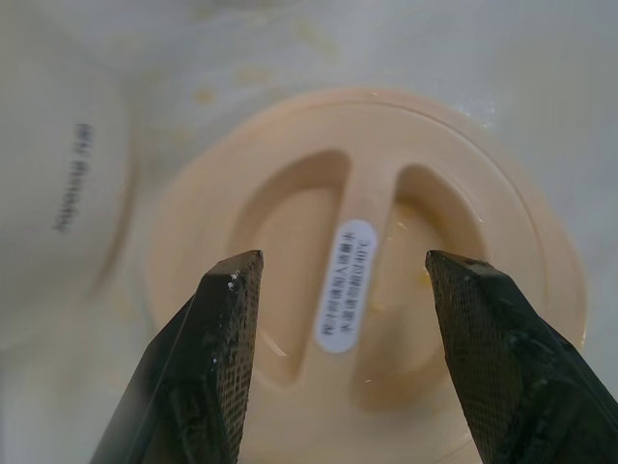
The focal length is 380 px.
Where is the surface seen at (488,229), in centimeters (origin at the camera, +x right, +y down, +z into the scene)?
(5.4, -0.1, 11.3)

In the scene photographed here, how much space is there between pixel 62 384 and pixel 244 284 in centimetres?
10.6

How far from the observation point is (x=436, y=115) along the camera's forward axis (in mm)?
123

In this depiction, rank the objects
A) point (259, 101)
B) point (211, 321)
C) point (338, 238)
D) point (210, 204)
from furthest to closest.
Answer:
point (259, 101), point (210, 204), point (338, 238), point (211, 321)

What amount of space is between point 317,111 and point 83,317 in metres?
0.12

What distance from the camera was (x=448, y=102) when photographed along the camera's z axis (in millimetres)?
139

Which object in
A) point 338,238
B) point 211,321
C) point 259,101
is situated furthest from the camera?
point 259,101

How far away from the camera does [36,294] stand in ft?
0.42

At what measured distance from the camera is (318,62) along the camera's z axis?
0.502 ft

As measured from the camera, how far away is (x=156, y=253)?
0.428ft

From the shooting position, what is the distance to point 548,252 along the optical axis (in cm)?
11.3

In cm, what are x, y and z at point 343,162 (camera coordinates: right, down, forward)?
(1.1, -2.2, 12.1)

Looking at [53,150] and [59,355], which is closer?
[53,150]

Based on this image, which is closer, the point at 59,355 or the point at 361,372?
the point at 361,372

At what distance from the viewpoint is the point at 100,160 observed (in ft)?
0.45

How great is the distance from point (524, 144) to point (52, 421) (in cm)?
19.8

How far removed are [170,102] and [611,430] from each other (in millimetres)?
167

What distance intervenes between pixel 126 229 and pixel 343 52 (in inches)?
4.38

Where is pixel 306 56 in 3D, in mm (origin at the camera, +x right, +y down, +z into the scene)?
(0, -72, 154)

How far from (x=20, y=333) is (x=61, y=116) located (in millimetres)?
82

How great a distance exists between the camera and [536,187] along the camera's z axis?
0.12 metres

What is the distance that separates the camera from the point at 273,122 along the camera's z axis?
0.13 m

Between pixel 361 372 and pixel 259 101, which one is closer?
pixel 361 372
